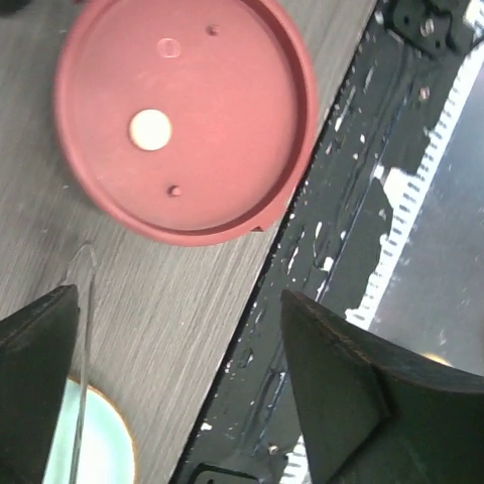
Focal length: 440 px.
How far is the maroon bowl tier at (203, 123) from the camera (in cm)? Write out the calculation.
Physical span ≈ 14.3 cm
Opposite edges: (56, 123), (316, 123)
Span in pixels = 316 - 56 = 260 px
Distance = focal length × physical span / span in pixels = 440 × 14.3 / 260 = 24.2 cm
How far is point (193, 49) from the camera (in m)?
0.232
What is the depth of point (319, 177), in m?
0.374
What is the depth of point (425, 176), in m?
0.408
